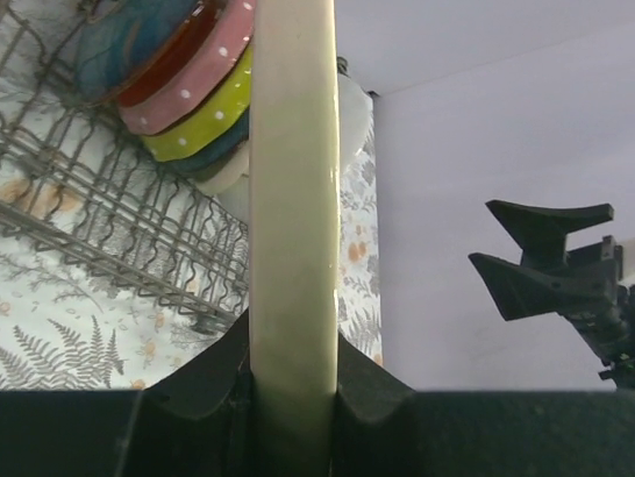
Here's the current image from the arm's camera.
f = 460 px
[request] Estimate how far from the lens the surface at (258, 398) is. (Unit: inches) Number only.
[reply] 3.3
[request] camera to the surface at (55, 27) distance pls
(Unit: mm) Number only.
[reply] 435
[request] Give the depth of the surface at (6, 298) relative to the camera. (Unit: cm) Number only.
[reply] 37.2
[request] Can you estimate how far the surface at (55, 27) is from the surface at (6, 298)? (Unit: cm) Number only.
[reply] 26.6
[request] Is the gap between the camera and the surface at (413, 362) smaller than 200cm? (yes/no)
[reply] Yes
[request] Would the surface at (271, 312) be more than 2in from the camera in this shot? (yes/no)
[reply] Yes
